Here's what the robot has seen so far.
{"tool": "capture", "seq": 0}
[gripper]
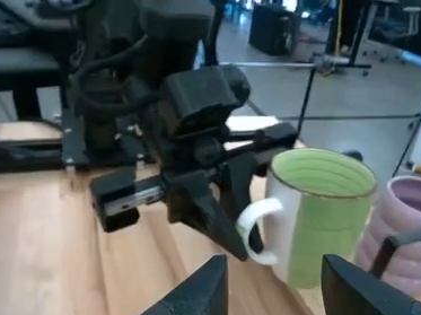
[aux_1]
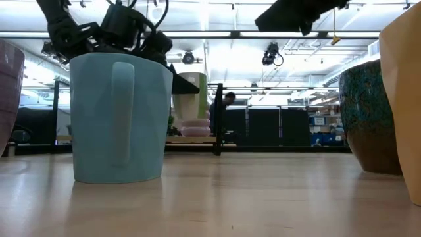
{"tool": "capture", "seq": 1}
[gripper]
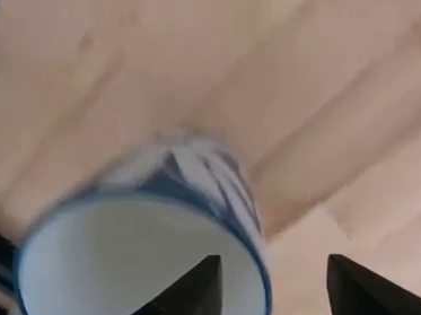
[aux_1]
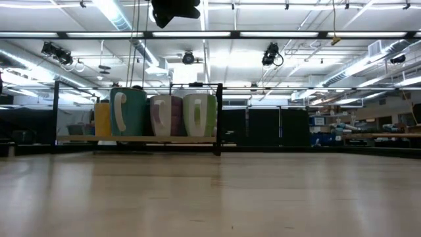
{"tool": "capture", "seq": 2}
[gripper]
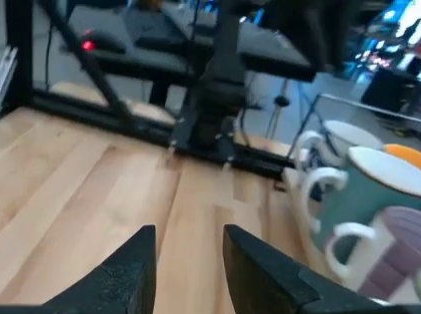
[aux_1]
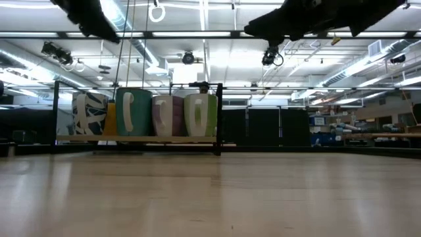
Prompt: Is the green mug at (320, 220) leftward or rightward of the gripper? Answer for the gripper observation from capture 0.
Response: right

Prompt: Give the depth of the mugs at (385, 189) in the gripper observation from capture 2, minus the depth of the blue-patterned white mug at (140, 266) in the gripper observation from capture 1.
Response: 22.7 centimetres

